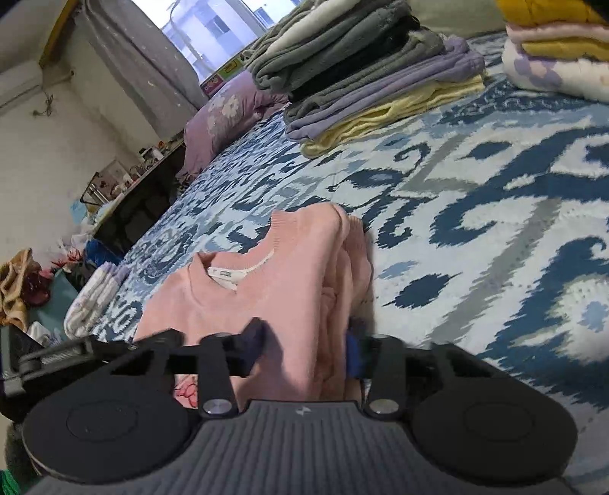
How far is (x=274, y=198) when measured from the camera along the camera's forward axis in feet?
1.181

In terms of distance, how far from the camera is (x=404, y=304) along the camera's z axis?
139 mm

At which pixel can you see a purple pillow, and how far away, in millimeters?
(225, 114), 1120 millimeters

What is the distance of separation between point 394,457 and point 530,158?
20.5cm

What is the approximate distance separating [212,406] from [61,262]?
1.632 m

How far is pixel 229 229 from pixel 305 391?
1.012ft

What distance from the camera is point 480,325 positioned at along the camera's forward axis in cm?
10.4

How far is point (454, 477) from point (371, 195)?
8.66 inches

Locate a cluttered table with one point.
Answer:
(126, 183)

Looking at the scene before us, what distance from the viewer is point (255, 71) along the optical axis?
338 millimetres

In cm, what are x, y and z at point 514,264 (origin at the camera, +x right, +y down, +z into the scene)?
(10.3, 0.3, 10.9)

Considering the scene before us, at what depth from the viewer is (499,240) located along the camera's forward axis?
0.405ft

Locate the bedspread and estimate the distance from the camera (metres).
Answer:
(495,229), 0.129 metres

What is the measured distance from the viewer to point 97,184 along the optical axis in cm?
152.4

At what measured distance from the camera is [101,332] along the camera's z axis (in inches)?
18.08

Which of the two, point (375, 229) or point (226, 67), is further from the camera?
point (226, 67)

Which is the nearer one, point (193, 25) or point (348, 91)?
point (348, 91)

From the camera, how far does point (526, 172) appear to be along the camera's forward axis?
0.137 meters

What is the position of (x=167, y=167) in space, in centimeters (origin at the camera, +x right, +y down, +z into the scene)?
(-101.9, -68.5, 191.5)

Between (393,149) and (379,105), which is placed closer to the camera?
(393,149)
